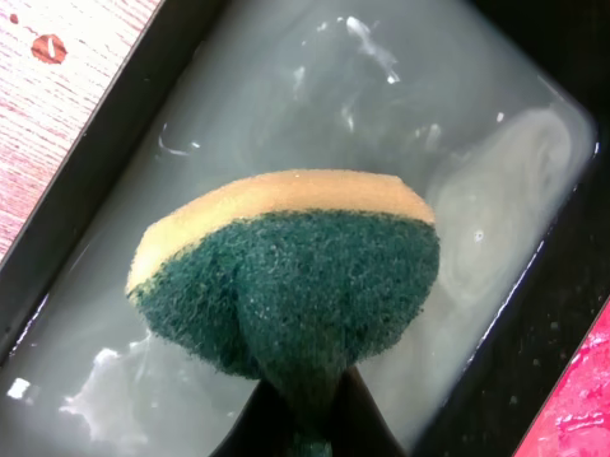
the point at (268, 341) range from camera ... 3 in
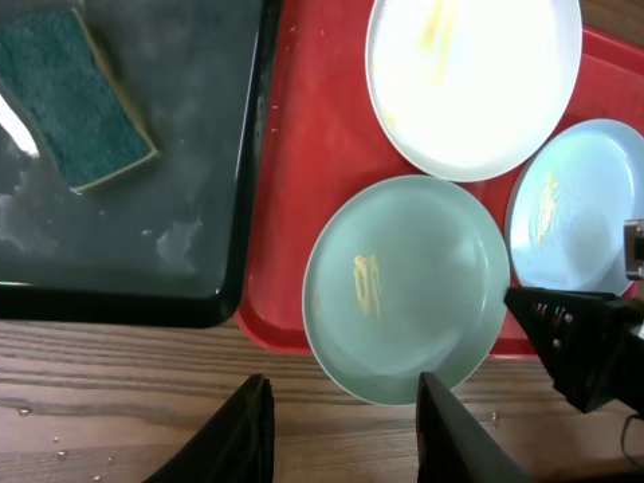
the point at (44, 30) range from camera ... 10 in
